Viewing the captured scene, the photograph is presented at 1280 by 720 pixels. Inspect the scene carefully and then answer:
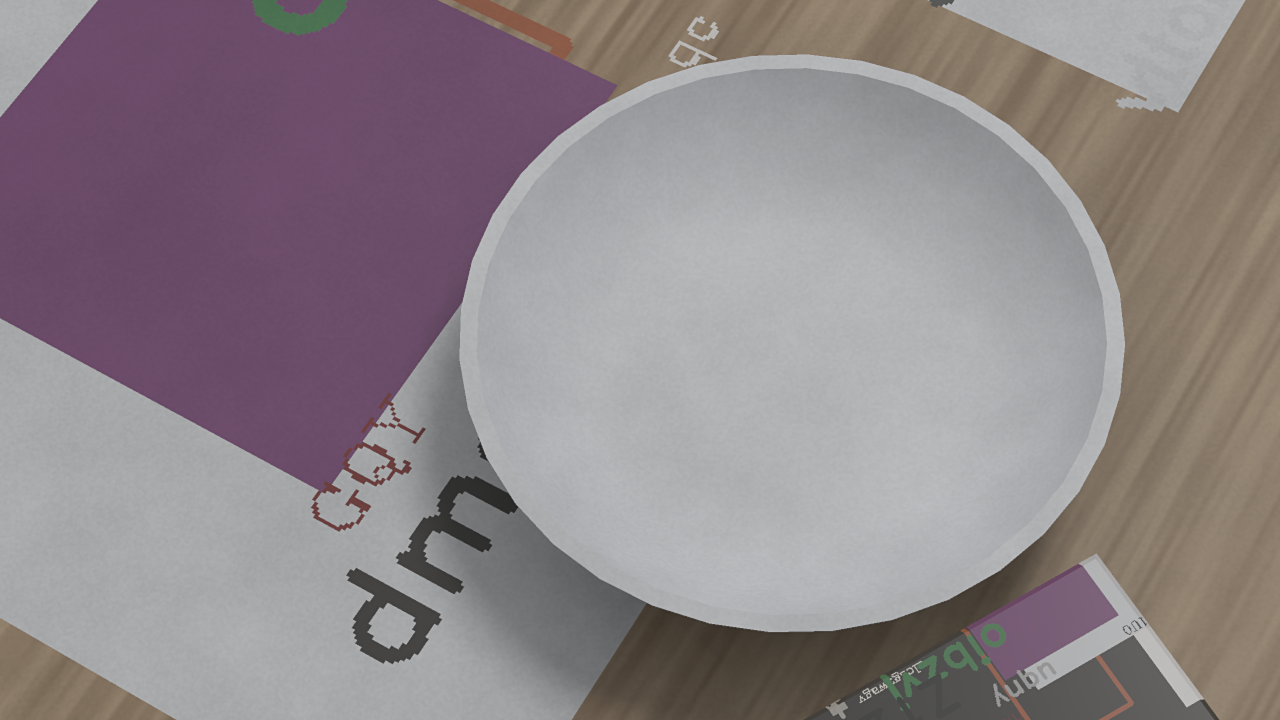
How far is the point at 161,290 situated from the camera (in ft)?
1.645

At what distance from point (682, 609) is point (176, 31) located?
0.166 m

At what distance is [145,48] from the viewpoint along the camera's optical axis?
52.8 centimetres

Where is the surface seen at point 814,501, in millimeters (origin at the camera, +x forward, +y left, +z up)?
(471, -30, -24)

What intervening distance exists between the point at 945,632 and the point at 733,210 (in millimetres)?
88

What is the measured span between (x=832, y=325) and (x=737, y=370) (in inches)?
0.75

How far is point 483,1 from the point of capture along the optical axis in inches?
20.88

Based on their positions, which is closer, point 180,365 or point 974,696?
point 974,696

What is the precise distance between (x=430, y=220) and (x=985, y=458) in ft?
0.369

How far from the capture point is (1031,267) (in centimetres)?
48.3

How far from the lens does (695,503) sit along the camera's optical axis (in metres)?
0.472

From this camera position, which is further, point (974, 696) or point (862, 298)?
point (862, 298)

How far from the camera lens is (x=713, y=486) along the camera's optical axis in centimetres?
47.3

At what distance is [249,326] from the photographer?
1.630ft

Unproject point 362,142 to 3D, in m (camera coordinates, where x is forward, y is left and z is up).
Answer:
(0.515, 0.052, 0.041)

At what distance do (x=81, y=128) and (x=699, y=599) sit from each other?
0.523ft

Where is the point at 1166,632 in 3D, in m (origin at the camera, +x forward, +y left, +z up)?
(0.461, -0.088, -0.046)

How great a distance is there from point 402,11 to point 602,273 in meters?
0.075

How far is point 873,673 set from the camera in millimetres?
460

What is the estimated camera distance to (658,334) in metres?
0.488
